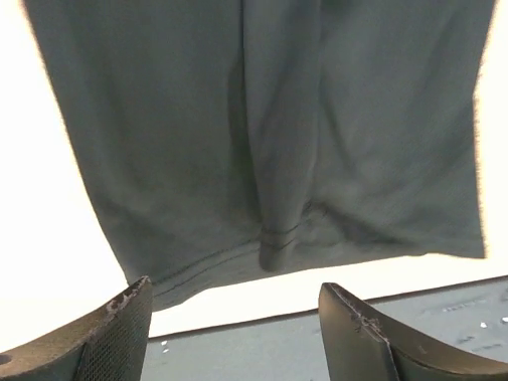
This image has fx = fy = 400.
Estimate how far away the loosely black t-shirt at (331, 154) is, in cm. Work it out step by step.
True span ≈ 20.2 cm
Endpoints: (75, 154), (474, 154)
Span in the image = 474 − 75 = 399 px
Depth = focal length × true span ÷ span in the image = 400 × 20.2 ÷ 399 = 20.3 cm
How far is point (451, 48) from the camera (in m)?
0.181
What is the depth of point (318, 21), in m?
0.167
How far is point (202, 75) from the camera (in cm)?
17.2
